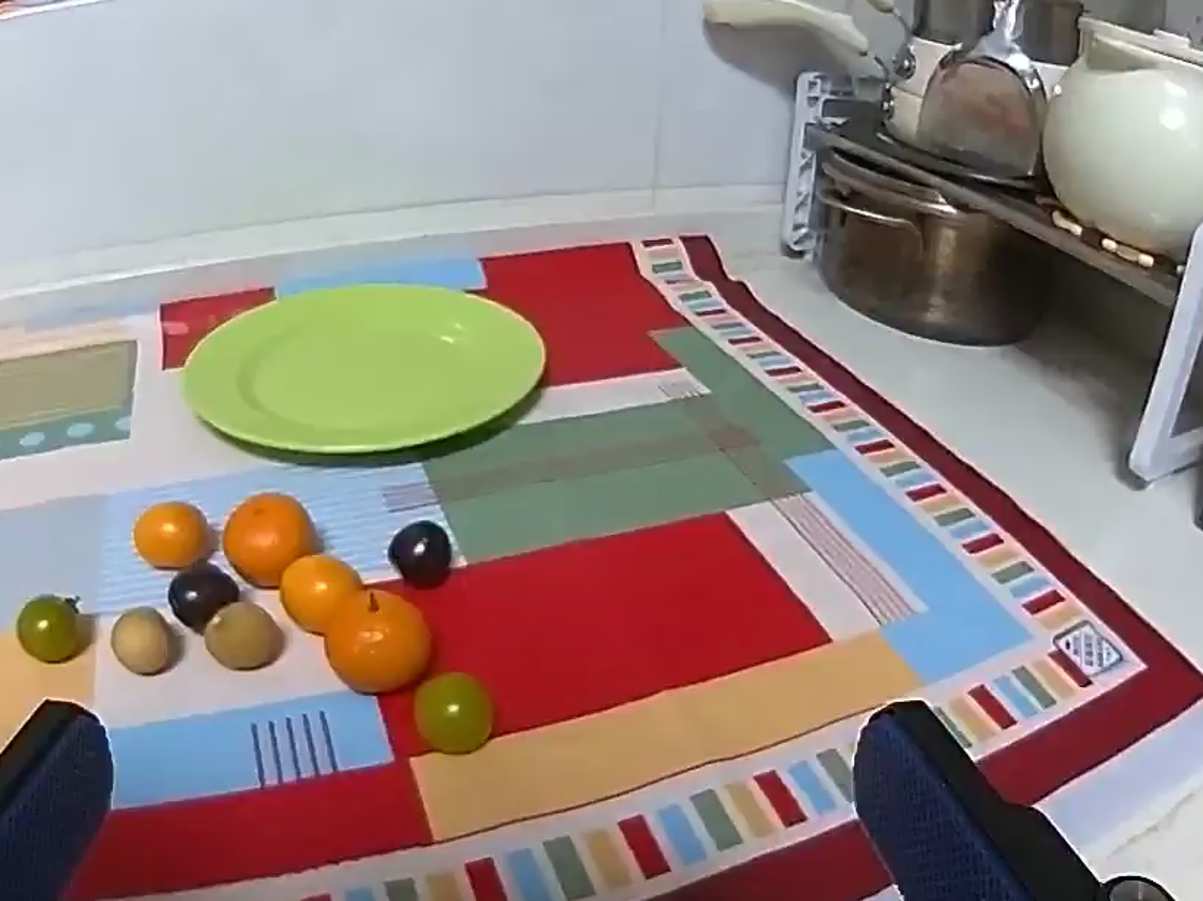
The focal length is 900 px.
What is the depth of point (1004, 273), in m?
0.582
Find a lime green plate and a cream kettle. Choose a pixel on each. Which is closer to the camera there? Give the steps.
Lime green plate: pixel (368, 365), depth: about 57.1 cm
Cream kettle: pixel (1149, 147), depth: about 38.9 cm
Depths: 38.9 < 57.1
Answer: cream kettle
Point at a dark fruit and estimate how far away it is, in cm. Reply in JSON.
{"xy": [416, 551], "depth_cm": 38.5}
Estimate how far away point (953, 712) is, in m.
0.318
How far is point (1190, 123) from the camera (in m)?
0.368
